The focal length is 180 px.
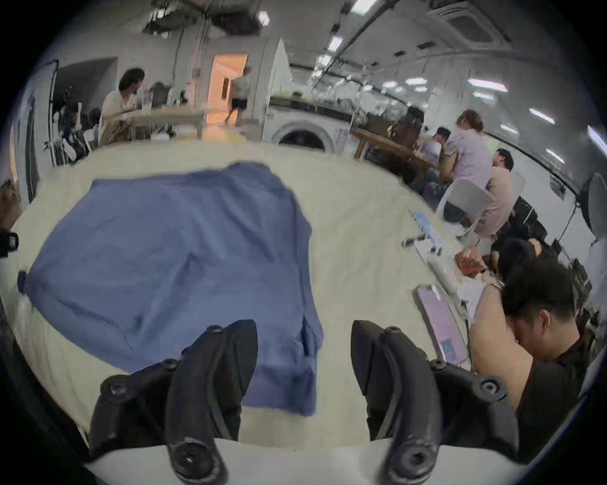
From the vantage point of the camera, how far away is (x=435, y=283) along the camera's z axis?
0.320 metres

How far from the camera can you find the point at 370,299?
259mm

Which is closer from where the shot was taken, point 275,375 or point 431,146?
point 275,375

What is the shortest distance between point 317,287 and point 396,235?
28.1cm

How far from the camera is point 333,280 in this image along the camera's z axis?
272 mm

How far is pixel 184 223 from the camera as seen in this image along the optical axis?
0.275m

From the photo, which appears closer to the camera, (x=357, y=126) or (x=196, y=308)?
(x=196, y=308)

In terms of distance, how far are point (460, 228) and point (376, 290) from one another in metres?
1.213

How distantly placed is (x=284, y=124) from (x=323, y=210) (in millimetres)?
978

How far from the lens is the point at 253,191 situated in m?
0.371

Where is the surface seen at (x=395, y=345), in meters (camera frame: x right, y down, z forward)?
(0.043, 0.048, 0.069)

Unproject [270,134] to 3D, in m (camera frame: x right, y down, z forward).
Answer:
(-0.225, -0.747, 1.098)

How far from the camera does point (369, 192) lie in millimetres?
599

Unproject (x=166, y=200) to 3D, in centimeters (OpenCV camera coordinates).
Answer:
(-29.0, -8.8, 30.7)

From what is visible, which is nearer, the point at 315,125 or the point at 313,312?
the point at 313,312

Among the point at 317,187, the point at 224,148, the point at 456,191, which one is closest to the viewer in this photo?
the point at 317,187

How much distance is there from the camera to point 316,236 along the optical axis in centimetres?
34.0

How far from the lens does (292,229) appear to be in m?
0.321

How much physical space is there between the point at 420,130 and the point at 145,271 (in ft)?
5.423

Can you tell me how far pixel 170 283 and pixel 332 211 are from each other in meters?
0.359

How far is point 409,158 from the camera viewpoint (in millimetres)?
1162

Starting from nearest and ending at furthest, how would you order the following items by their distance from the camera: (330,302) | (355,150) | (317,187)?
(330,302), (317,187), (355,150)

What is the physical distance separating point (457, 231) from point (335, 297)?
1.239m
